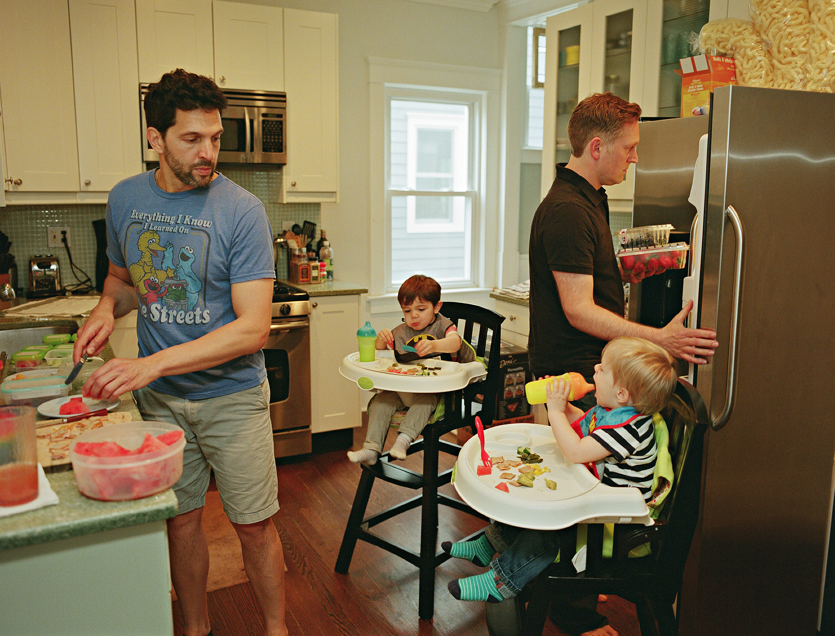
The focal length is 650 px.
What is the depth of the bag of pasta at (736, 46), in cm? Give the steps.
Endpoints: (704, 25), (772, 86)
Actual span ≈ 32.8 cm
Apparent span = √((772 − 704)² + (86 − 25)²) = 91 px
Distance from the camera = focal length × actual span ÷ apparent span = 650 × 32.8 ÷ 91 = 234.3 cm
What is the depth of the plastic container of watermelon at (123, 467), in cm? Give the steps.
Endpoints: (71, 461), (185, 443)
Actual span ≈ 19.9 cm
Apparent span = √((185 − 71)² + (461 − 443)²) = 115 px
Distance from the camera = focal length × actual span ÷ apparent span = 650 × 19.9 ÷ 115 = 112.5 cm
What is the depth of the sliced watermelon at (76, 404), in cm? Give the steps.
Endpoints: (59, 412), (89, 409)
Actual span ≈ 7.3 cm
Apparent span = √((89 − 59)² + (412 − 409)²) = 30 px
Distance from the camera = focal length × actual span ÷ apparent span = 650 × 7.3 ÷ 30 = 158.2 cm
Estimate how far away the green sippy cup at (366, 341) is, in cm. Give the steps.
Endpoints: (367, 321), (367, 362)
Actual span ≈ 15.8 cm
Apparent span = 362 − 321 = 41 px
Distance from the camera = focal length × actual span ÷ apparent span = 650 × 15.8 ÷ 41 = 250.5 cm
